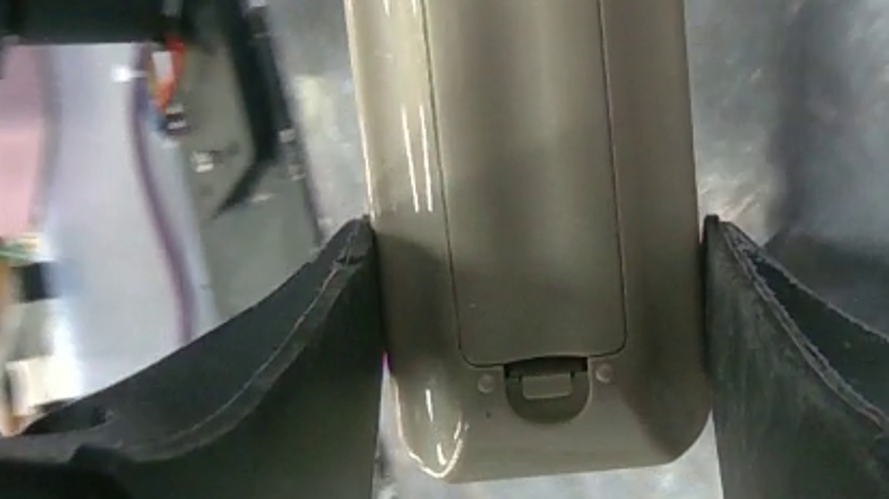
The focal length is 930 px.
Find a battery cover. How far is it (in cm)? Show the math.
Location: (521, 162)
Edge pixels: (442, 171), (611, 154)
Size in pixels = sqrt((611 - 442)**2 + (171 - 154)**2) = 170 px
Actual size ~ 2.3 cm
Depth = focal length * actual size / size in pixels = 930 * 2.3 / 170 = 12.6 cm
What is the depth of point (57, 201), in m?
0.684
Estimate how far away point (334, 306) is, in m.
0.105
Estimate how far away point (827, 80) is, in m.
0.140
